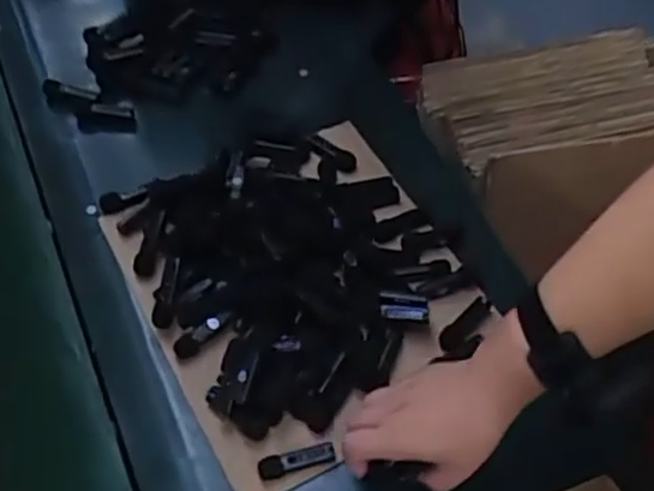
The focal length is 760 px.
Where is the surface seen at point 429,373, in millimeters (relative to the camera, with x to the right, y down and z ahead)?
(76, 96, 554)

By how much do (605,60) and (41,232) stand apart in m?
0.708

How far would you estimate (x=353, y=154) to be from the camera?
840mm

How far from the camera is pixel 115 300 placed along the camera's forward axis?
0.734m

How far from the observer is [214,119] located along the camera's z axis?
2.848ft

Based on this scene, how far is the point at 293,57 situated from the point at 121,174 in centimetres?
26.8

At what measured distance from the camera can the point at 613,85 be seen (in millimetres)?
971

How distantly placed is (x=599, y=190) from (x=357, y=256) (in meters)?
0.303

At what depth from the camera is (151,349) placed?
0.699 m

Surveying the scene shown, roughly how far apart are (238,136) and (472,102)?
31.0cm

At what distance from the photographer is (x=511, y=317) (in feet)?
1.675

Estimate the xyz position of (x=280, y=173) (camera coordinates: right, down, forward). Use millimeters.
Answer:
(-46, -70, 793)

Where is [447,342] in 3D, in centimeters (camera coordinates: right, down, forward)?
(11.1, 9.0, 68.9)

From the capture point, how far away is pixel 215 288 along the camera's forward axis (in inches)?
27.87

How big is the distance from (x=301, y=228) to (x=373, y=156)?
0.157 m

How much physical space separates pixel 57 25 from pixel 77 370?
48.3cm

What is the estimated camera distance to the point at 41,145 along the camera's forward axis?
86.7 cm

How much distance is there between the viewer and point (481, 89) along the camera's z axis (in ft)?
3.206
